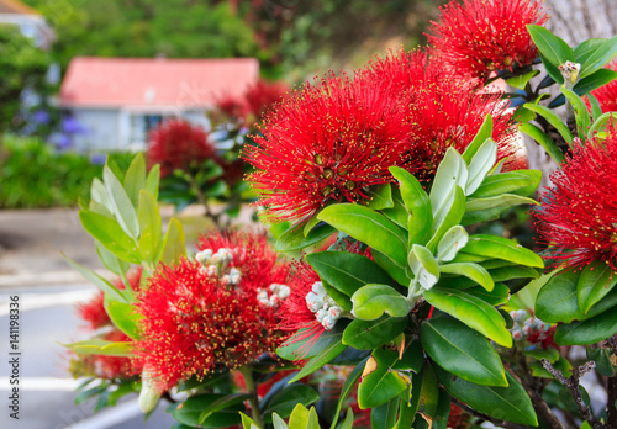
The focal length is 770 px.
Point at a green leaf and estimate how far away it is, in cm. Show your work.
Pixel: (368, 229)
Edge pixels: (326, 207), (406, 250)
Span in the image = sqrt((406 - 326)**2 + (250 - 207)**2) = 91 px
Real span ~ 6.0 cm
Depth = focal length * real span / span in the image = 770 * 6.0 / 91 = 50.8 cm
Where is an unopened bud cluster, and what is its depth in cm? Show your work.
Pixel: (322, 306)
Edge pixels: (312, 285), (333, 327)
Span in the image = sqrt((333 - 312)**2 + (327 - 285)**2) = 47 px
Real span ~ 3.4 cm
Depth = focal length * real span / span in the image = 770 * 3.4 / 47 = 55.7 cm
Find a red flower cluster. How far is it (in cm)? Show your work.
Pixel: (327, 147)
Edge pixels: (257, 190), (402, 100)
Span in the image = sqrt((402 - 257)**2 + (190 - 100)**2) = 171 px
Real span ~ 12.1 cm
Depth = focal length * real span / span in the image = 770 * 12.1 / 171 = 54.5 cm
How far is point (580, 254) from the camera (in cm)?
54.0
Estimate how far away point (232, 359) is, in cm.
66.9
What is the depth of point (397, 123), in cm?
54.0
